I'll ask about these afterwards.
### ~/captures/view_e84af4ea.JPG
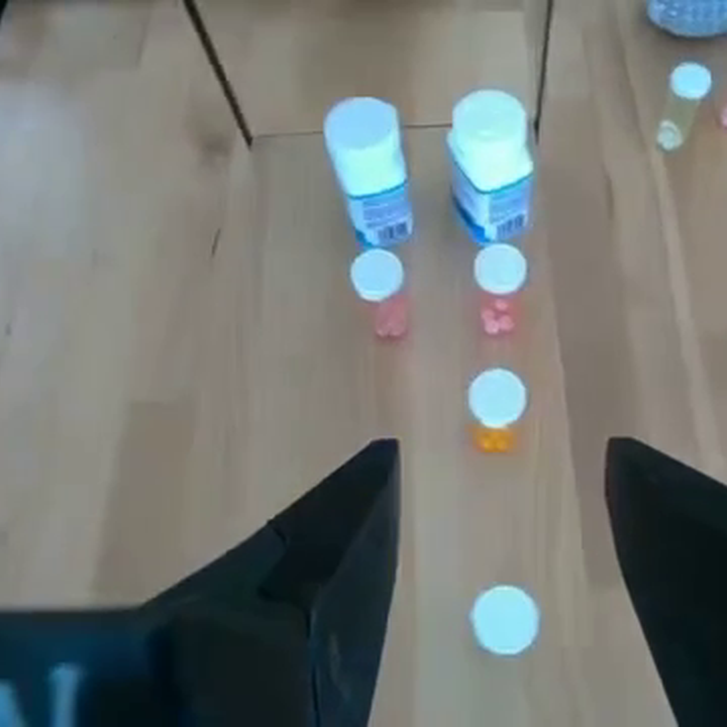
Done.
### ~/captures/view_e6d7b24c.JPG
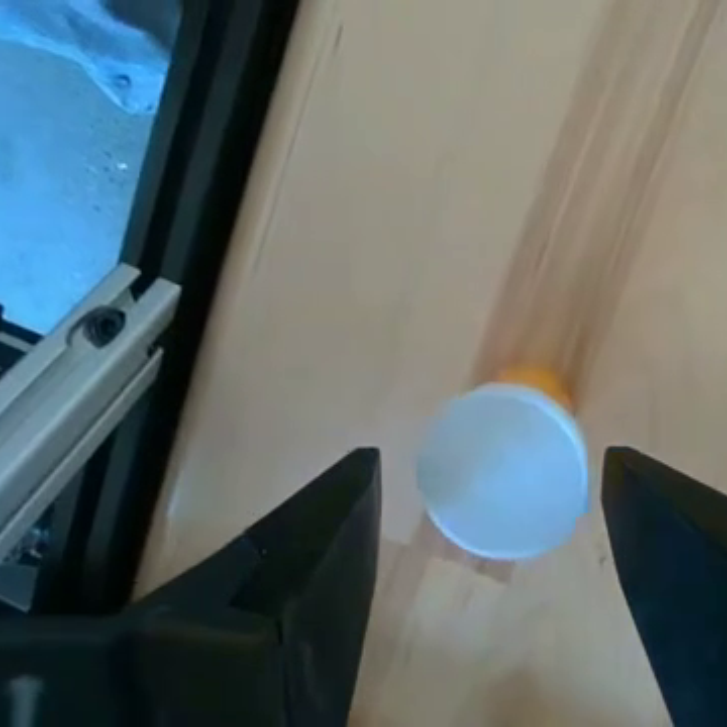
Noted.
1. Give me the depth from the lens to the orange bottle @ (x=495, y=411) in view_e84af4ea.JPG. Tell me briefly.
Estimated at 0.304 metres.
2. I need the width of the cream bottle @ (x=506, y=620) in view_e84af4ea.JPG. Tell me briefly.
Around 0.028 metres across.
